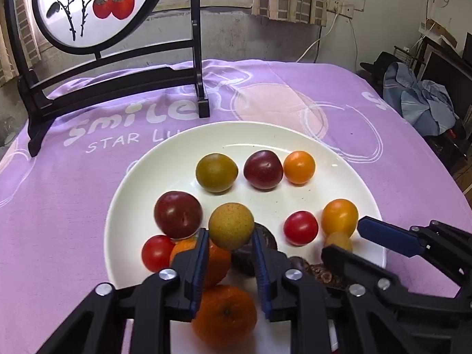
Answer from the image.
**Question:** If y counts upward from the bottom of the image, does min(y of the speckled yellow-green fruit at pixel <231, 220>, y of the orange at pixel <224, 314>) equal the y of the speckled yellow-green fruit at pixel <231, 220>?
1. no 2. yes
**Answer:** 1.

**Question:** A card covers exactly one half of the image, left or right. Which half must it be if the part of the white plate at pixel <151, 177> is hidden?
1. right 2. left
**Answer:** 2.

**Question:** Rotating the picture 90 degrees counterclockwise, which would sit farther left, the orange at pixel <224, 314> or the speckled yellow-green fruit at pixel <231, 220>?
1. the speckled yellow-green fruit 2. the orange
**Answer:** 1.

